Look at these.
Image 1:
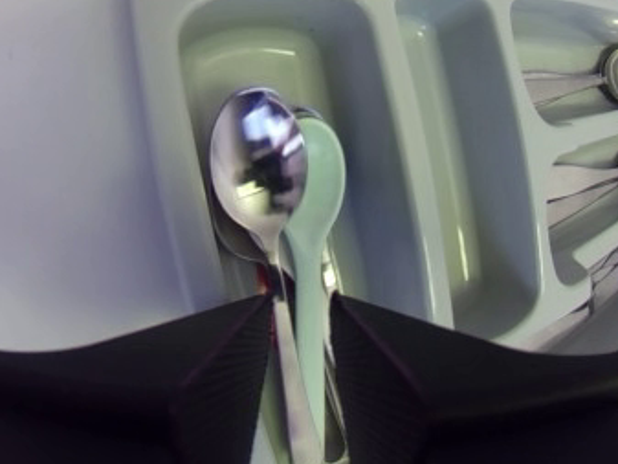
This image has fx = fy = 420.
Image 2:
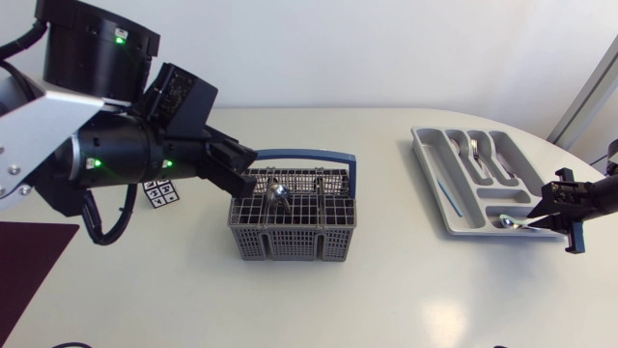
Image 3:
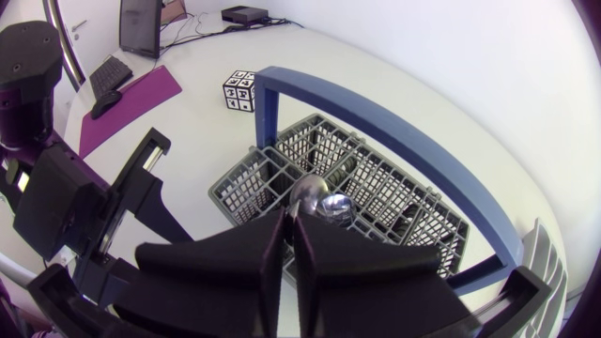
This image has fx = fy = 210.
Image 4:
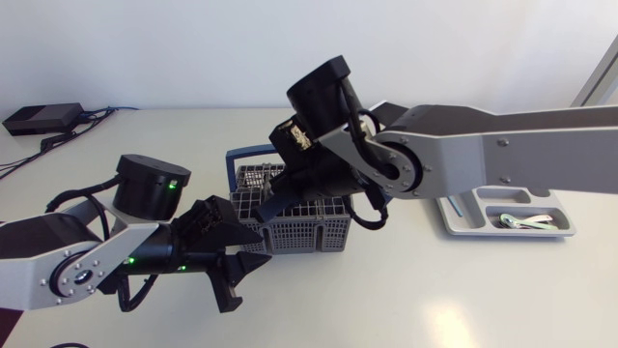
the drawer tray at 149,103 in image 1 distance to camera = 9.8cm
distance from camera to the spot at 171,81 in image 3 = 50.6cm
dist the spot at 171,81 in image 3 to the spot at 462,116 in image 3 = 81.6cm
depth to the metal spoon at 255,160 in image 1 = 10.3cm
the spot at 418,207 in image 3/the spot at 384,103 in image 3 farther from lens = The spot at 384,103 in image 3
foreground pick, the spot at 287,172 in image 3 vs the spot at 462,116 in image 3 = The spot at 287,172 in image 3
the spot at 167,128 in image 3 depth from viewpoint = 39.5cm
